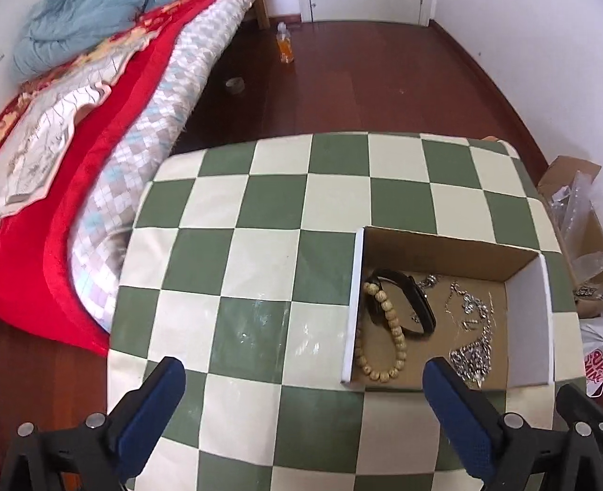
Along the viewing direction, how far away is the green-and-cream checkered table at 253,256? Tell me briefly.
Maybe 309 mm.

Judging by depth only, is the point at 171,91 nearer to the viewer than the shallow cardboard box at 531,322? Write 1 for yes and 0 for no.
0

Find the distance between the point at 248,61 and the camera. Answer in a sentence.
I'd say 1399 mm.

